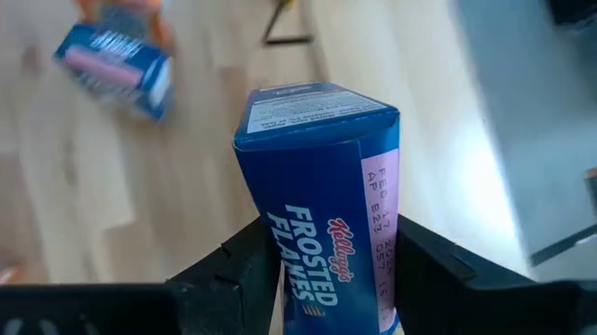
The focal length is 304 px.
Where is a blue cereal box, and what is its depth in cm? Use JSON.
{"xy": [322, 177], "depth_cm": 6.9}
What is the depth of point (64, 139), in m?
0.335
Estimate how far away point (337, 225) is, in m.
0.074
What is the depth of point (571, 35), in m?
2.254
